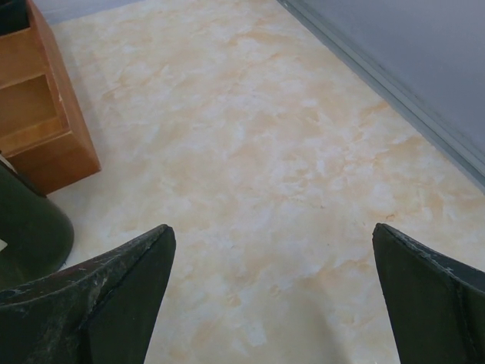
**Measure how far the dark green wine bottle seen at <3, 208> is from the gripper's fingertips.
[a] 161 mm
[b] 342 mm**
a

